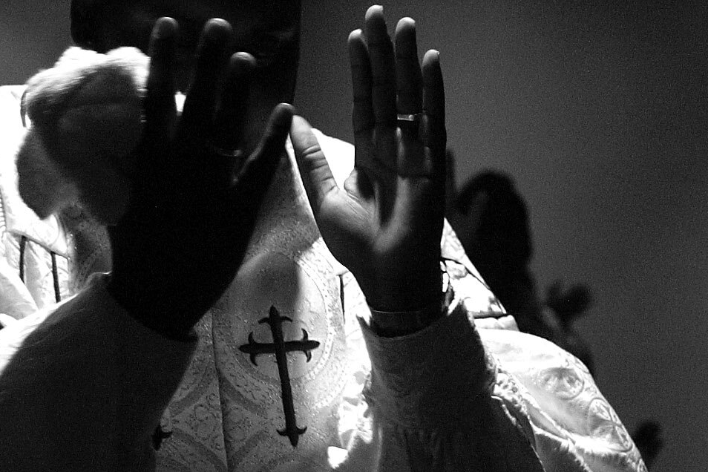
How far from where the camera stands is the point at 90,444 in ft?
2.72

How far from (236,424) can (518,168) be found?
1397 millimetres

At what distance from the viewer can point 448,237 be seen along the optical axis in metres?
1.15

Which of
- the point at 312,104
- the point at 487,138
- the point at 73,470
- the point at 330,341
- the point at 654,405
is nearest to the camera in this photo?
the point at 73,470

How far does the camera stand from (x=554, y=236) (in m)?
2.46

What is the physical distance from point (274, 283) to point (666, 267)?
1919mm

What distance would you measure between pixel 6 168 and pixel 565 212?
1643mm

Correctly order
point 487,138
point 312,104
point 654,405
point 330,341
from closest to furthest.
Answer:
point 330,341
point 312,104
point 487,138
point 654,405

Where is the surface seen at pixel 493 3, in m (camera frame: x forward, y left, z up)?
(2.18, -0.22, 0.36)

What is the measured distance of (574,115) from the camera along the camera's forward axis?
245cm

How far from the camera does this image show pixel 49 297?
0.96 m

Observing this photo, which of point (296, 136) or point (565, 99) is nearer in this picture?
point (296, 136)

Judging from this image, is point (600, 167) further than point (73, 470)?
Yes

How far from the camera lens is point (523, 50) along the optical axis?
7.28 ft

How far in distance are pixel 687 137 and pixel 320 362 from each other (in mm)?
1878

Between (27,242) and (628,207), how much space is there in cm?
189

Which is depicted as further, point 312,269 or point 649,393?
point 649,393

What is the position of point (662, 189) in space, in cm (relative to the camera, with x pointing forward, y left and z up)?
(275, -61, 9)

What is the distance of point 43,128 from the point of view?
0.82 m

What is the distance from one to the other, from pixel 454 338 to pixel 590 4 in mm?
1679

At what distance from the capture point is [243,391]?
0.99 meters

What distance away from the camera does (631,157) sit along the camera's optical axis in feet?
8.62

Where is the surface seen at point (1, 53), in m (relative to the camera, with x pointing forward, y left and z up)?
(1.70, 0.42, 0.22)
